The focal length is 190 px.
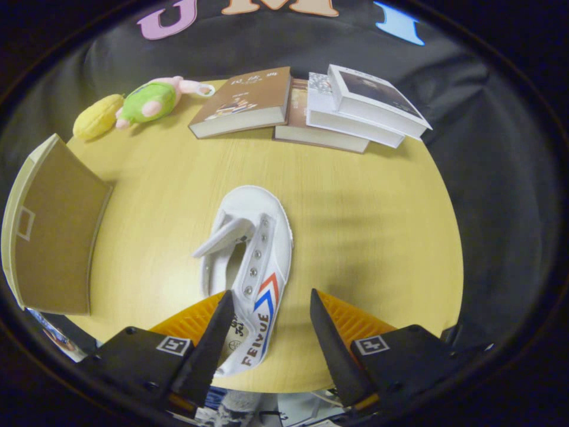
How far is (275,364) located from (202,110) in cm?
48.8

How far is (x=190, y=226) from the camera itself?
24.4 centimetres

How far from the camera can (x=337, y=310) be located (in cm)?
10.8

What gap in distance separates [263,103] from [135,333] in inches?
13.39

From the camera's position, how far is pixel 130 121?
0.885 ft

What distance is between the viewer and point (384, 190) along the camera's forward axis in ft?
0.976

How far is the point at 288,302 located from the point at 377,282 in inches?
4.99

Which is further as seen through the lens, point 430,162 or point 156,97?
point 430,162

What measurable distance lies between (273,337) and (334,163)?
31.2 cm

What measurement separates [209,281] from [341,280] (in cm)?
16.1

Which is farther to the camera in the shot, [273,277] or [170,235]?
[170,235]

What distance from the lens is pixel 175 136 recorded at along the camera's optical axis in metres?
0.313

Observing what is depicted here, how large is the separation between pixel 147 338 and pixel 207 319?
4.2cm

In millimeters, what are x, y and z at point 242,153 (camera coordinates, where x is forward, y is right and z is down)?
(302, -69, -113)

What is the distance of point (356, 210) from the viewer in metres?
0.275

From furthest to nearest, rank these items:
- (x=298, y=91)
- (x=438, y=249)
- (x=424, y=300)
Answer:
(x=298, y=91) > (x=438, y=249) > (x=424, y=300)

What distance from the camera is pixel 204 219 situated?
24.9cm

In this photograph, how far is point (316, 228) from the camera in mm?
259

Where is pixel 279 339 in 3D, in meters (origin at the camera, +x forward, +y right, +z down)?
(0.193, -0.005, 0.179)

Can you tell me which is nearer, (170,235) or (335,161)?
(170,235)

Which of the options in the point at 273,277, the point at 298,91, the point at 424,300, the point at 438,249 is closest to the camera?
the point at 273,277

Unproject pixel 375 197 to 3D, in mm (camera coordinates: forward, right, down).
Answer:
(289, 147, -31)

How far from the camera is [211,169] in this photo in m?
0.284
